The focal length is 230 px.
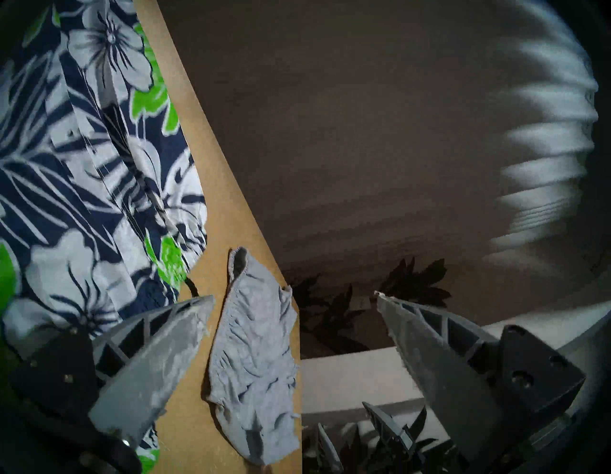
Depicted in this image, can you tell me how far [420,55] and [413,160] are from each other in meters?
0.442

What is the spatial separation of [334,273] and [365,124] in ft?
3.070

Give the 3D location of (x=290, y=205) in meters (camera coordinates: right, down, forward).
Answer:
(-0.050, -0.152, 1.163)

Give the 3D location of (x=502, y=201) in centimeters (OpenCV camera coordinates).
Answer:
(120.4, -19.8, 122.3)

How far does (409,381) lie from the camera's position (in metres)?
0.799

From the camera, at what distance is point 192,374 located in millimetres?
255

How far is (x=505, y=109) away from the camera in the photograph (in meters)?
0.875

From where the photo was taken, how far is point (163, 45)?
0.295 metres

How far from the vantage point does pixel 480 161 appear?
1.048 metres

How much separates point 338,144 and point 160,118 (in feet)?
2.762

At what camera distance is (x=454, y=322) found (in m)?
0.070

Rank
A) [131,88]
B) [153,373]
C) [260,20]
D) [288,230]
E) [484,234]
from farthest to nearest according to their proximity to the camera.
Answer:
[484,234], [288,230], [260,20], [131,88], [153,373]

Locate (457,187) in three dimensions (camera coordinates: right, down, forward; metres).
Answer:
(0.822, -0.250, 1.145)

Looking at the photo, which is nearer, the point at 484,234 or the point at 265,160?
the point at 265,160

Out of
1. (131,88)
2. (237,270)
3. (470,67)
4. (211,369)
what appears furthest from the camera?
(470,67)

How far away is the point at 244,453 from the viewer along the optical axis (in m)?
0.295

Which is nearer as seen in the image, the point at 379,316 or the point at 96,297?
the point at 96,297

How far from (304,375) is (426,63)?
1.319m

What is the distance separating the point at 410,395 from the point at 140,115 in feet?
3.485

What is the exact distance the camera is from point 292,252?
1.386 metres

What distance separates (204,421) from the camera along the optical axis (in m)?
0.248

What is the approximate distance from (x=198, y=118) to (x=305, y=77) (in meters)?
0.589

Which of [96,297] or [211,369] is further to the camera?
[211,369]
